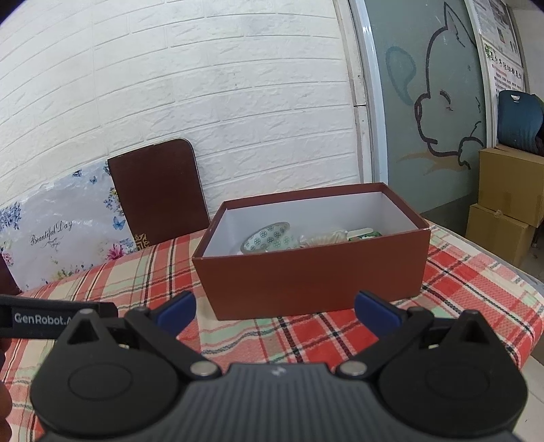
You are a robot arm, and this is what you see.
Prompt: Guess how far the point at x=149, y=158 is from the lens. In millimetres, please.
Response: That's 493 mm.

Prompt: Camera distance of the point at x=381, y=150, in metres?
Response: Approximately 0.68 m.

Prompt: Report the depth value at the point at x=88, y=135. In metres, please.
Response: The point at x=88, y=135 sits about 0.43 m away.

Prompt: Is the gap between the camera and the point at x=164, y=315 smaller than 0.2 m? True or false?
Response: True.

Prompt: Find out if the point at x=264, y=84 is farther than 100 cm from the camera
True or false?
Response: False.

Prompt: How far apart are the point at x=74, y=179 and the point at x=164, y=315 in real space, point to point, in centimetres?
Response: My estimate is 57 cm.

